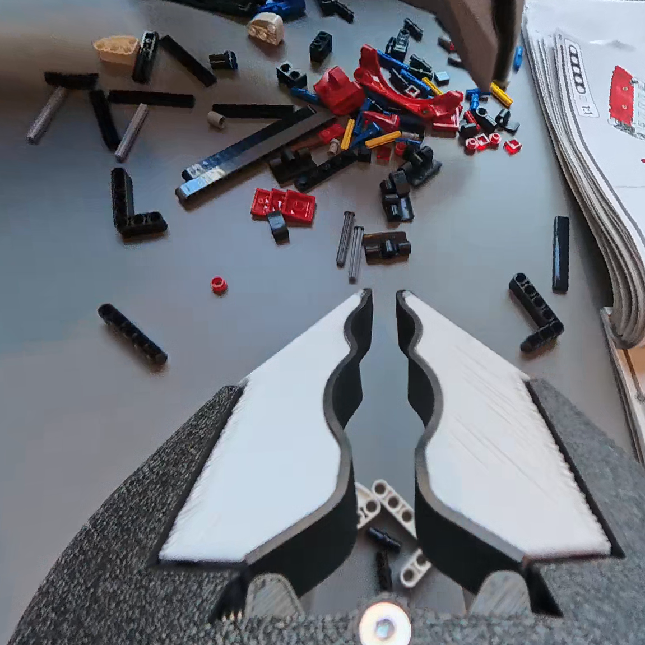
Estimate the distance from the camera to pixel (236, 434). Use inches.
3.4 inches

Estimate how far from the lens pixel (509, 91) is. Use inches.
11.3 inches

how far away is pixel (171, 569) from the camera in this shot
Use inches.
2.5 inches

Distance of pixel (188, 433) from the lens? Use inches.
3.4 inches

Is pixel (262, 572) or is pixel (226, 79) the farther one from the camera?
Pixel (226, 79)

